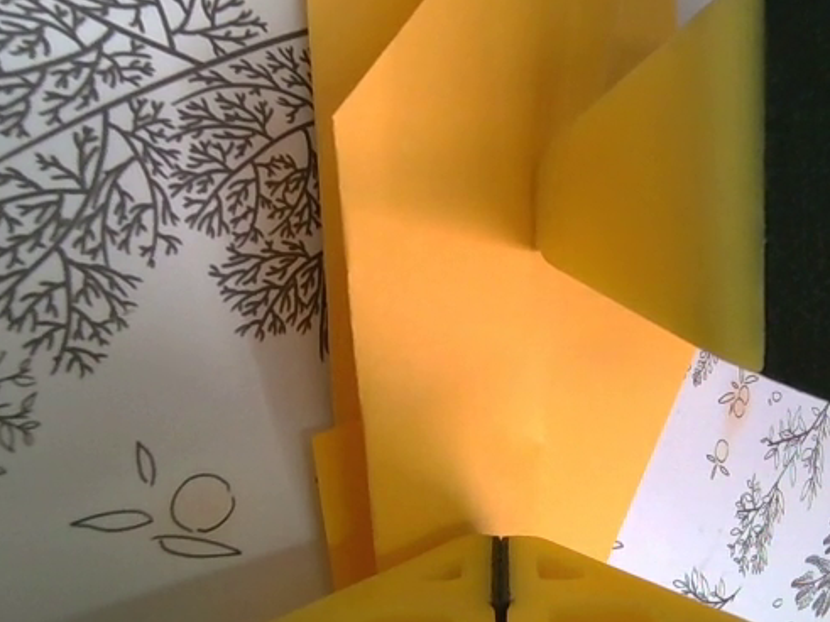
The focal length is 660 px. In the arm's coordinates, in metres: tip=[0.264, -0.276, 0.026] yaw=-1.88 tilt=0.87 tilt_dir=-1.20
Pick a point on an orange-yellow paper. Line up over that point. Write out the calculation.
Orange-yellow paper: pixel (513, 401)
Spot straight below the gripper: (457, 552)
Offset right in the picture ≈ 0.012 m
Offset up in the picture ≈ 0.023 m
Picture right, in the arm's axes = (cos(yaw), sin(yaw)) = (cos(-1.88), sin(-1.88)) = (-0.304, -0.953)
Picture up, in the arm's axes = (-sin(yaw), cos(yaw)) = (0.953, -0.304)
Move = offset right × picture right + offset up × picture up = 0.012 × (-0.304, -0.953) + 0.023 × (0.953, -0.304) = (0.018, -0.018) m
Goal = tip + move = (0.264, -0.276) + (0.018, -0.018) = (0.282, -0.294) m
Distance to move = √(0.018² + (-0.018)²) = 0.025 m
Lined up before moving (within 0.02 m)? 0.025 ≥ 0.02, so no
